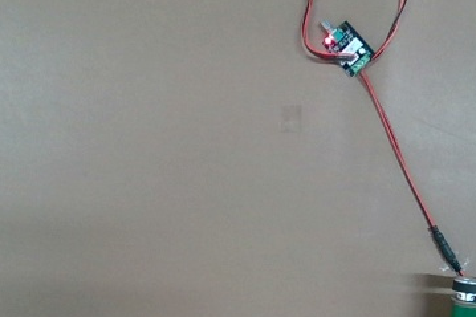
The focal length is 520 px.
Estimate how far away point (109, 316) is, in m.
0.59
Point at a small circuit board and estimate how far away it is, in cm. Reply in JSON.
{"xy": [341, 39], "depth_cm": 54.6}
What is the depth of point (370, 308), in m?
0.60
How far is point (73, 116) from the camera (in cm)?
56.3
